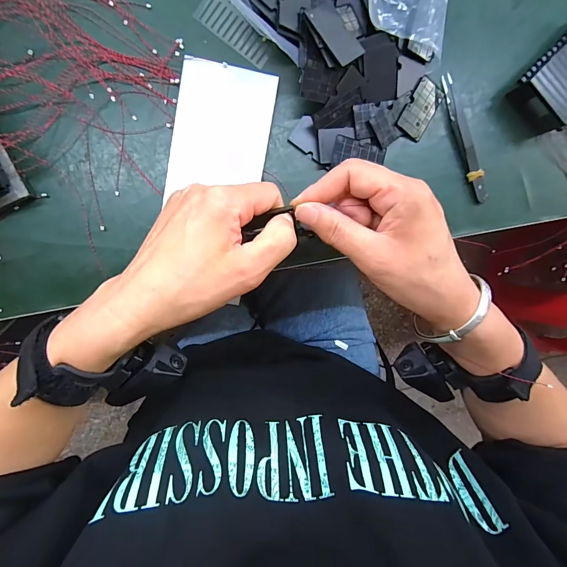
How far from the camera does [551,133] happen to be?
305 mm

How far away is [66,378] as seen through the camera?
19.7cm

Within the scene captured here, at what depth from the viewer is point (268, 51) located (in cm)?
28.3

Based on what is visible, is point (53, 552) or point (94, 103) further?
point (94, 103)

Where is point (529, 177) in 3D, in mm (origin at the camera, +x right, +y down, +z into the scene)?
(236, -102, 313)

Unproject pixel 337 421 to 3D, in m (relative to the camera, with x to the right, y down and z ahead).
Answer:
(0.044, 0.113, 0.267)

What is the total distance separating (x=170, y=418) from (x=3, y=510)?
0.11m

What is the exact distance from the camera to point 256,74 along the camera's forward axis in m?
0.28

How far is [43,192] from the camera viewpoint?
0.907ft

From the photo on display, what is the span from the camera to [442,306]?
8.06 inches

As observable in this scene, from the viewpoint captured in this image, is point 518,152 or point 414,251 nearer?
point 414,251

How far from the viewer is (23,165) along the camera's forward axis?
270 millimetres

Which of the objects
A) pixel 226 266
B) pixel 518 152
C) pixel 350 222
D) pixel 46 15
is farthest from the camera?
pixel 518 152

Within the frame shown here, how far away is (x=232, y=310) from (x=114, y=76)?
1.048 feet

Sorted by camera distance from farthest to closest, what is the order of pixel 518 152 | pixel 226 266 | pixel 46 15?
pixel 518 152
pixel 46 15
pixel 226 266

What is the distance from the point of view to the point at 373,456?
9.45 inches

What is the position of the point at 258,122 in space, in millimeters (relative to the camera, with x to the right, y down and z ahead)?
(-22, -142, 284)

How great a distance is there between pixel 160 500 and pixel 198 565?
0.157 feet

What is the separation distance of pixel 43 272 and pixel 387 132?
0.33m

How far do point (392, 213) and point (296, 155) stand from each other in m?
0.13

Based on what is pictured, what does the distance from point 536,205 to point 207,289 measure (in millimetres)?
323

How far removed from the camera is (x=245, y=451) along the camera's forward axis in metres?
0.24

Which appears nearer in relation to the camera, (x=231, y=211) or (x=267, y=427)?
(x=231, y=211)
